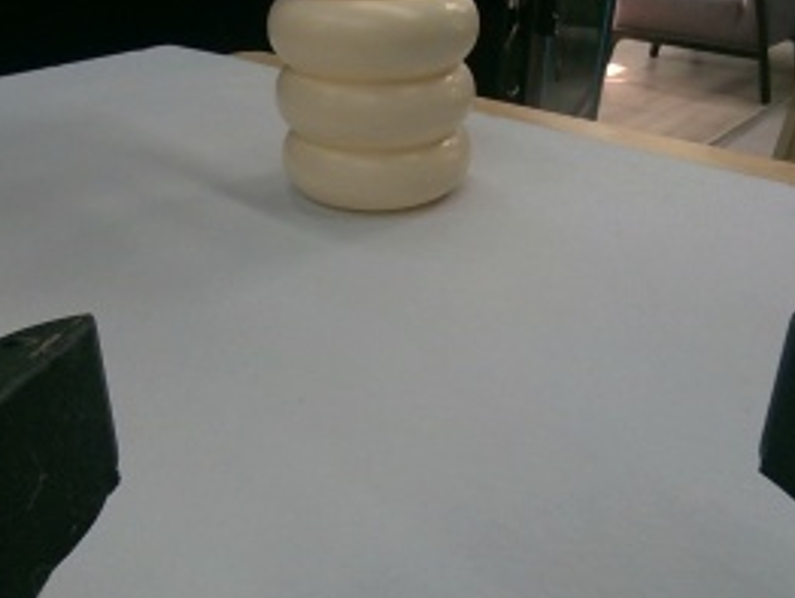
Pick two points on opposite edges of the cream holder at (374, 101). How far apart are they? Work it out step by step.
Physical size ~ 9.6 cm
Edges: (277, 98), (471, 98)
Apparent size = 471 - 277 = 194 px
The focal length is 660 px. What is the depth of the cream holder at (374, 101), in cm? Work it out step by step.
Depth = focal length * physical size / apparent size = 660 * 9.6 / 194 = 32.7 cm
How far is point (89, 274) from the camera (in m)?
0.294
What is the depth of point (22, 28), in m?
0.826
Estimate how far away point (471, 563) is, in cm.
16.8
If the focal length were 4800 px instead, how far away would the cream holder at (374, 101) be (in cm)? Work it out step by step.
Depth = focal length * physical size / apparent size = 4800 * 9.6 / 194 = 237.5 cm
